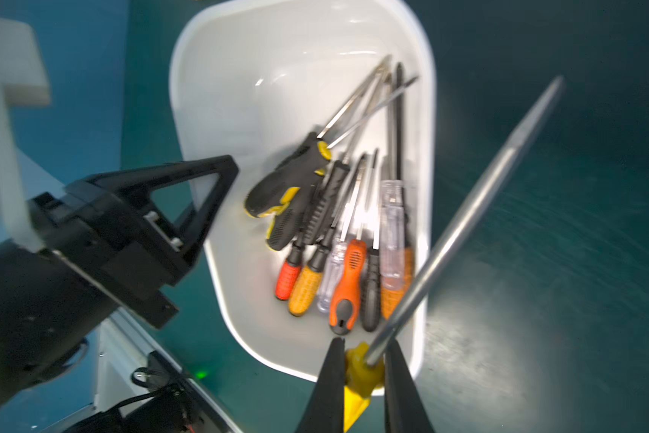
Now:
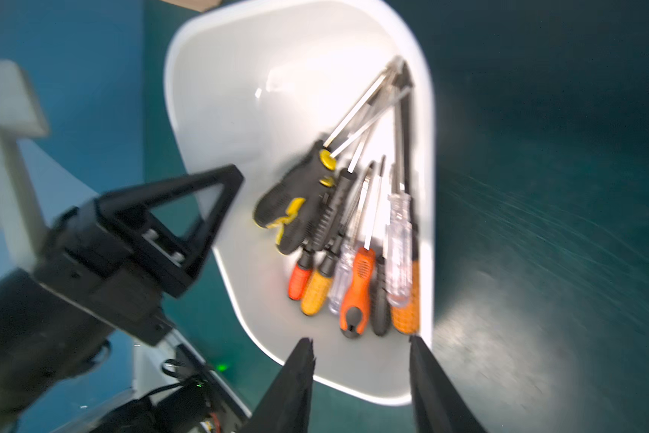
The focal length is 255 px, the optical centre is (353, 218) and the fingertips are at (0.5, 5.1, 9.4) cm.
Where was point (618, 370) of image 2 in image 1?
[615, 355]
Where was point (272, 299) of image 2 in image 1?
[258, 300]
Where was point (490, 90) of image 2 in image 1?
[492, 84]
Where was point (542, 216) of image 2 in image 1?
[541, 206]
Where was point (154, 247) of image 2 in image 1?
[154, 229]
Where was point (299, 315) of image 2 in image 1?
[286, 316]
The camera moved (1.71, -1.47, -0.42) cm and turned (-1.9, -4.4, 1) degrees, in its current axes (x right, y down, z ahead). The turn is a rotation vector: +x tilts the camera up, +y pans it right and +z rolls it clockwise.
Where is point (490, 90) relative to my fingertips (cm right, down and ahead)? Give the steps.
In image 1: (492, 84)
Lens distortion: small
Without the rotation = (492, 84) rotated by (1.9, 4.4, -1) degrees = (519, 64)
Shift in x = 519 - 490 = 29 px
Pixels from centre = 519 - 353 = 166 px
Depth = (focal length * move right - pixels from centre * move ahead) / shift = (255 * 1.71 - 166 * (-0.42)) / 29 = (436.05 - (-69.72)) / 29 = 505.77 / 29 = 17.4 cm
Right of the camera: about 9.4 cm
Down from the camera: about -8.2 cm
From the fingertips = (right, down, depth) - fingertips = (9.4, -8.2, 17.4) - (0.5, 5.1, 9.4) = (8.9, -13.3, 8.0) cm
Between the fingers? no
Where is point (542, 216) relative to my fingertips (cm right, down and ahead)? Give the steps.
In image 1: (541, 206)
Lens distortion: small
Without the rotation = (541, 206) rotated by (1.9, 4.4, -1) degrees = (573, 193)
Shift in x = 573 - 542 = 31 px
Pixels from centre = 573 - 353 = 220 px
Depth = (focal length * move right - pixels from centre * move ahead) / shift = (255 * 1.71 - 220 * (-0.42)) / 31 = (436.05 - (-92.4)) / 31 = 528.45 / 31 = 17.0 cm
Right of the camera = (x - centre x) * depth / focal length = (542 - 353) * 17.0 / 255 = 12.6 cm
Down from the camera = (y - centre y) * depth / focal length = (216 - 218) * 17.0 / 255 = -0.1 cm
From the fingertips = (right, down, depth) - fingertips = (12.6, -0.1, 17.0) - (0.5, 5.1, 9.4) = (12.1, -5.2, 7.6) cm
Between the fingers? no
